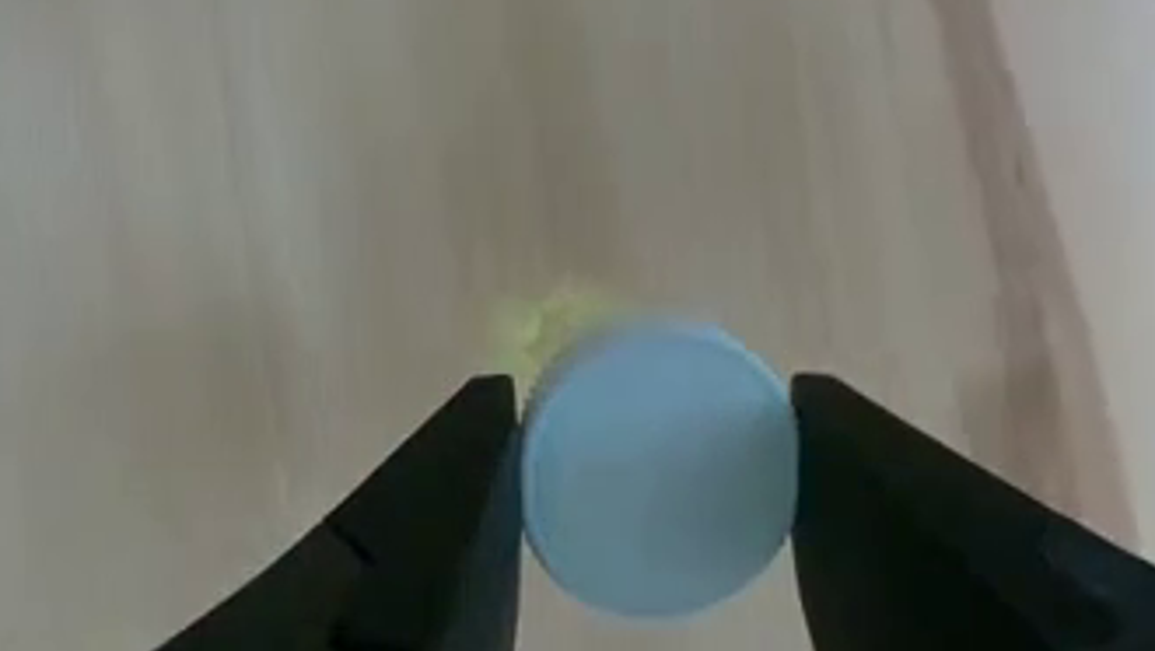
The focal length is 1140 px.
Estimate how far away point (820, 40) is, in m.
0.195
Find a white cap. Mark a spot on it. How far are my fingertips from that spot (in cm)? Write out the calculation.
Where the fingertips would meet: at (681, 438), depth ≈ 10.9 cm
White cap: at (652, 467), depth ≈ 9.8 cm
Ahead = object depth − fingertip depth = 9.8 − 10.9 = -1.1 cm
Right of the fingertips ≈ -0.3 cm
Down from the fingertips ≈ 0.1 cm
Total distance = √(ahead² + right² + down²) = √((-1.1)² + (-0.3)² + 0.1²) = 1.1 cm
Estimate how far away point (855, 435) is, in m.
0.094
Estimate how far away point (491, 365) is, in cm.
18.7
